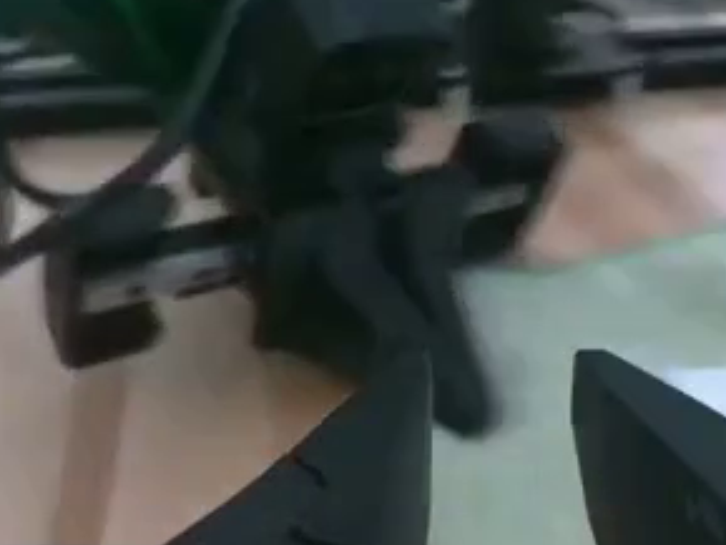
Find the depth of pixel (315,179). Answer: ~24.9 cm
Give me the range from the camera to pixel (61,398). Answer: ~26.4 cm
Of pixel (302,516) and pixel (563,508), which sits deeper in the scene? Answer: pixel (563,508)
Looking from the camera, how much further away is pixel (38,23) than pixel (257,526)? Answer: ~15.9 cm
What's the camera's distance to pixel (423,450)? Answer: ~8.3 cm
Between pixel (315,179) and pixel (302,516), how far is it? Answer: ~19.2 cm
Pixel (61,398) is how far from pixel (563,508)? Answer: ~15.6 cm
